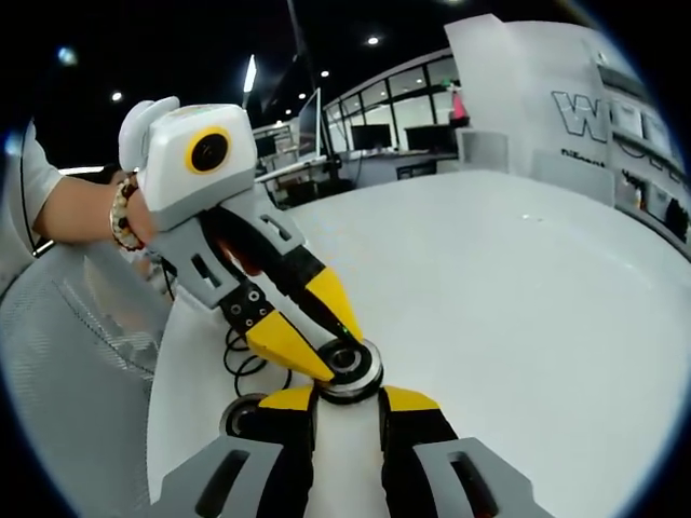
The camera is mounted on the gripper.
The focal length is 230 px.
Checking: how far is point [186, 182] from my camera right now? Use millimetres.
82 mm
So how far away from us is point [483, 336] in this picture? Use millimetres.
140 mm
distance camera point [457, 315]
Use millimetres.
163 mm
Looking at this photo, what's the depth of point [496, 355]? Use millimetres.
123 mm
